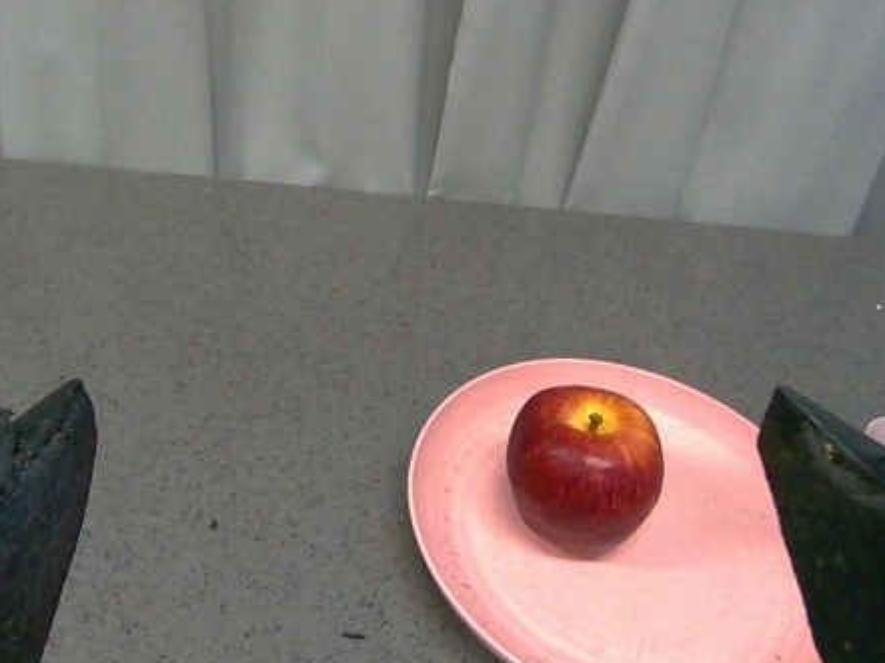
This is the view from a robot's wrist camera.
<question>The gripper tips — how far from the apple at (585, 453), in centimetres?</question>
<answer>roughly 30.7cm</answer>
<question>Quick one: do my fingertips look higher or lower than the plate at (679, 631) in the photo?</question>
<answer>higher</answer>
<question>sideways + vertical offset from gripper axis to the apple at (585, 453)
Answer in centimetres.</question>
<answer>right 10.4cm and down 20.2cm</answer>
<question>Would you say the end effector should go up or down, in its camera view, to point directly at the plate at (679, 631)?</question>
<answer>down</answer>
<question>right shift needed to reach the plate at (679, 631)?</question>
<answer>yes</answer>
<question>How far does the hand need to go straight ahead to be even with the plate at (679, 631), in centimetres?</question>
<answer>roughly 16.3cm</answer>
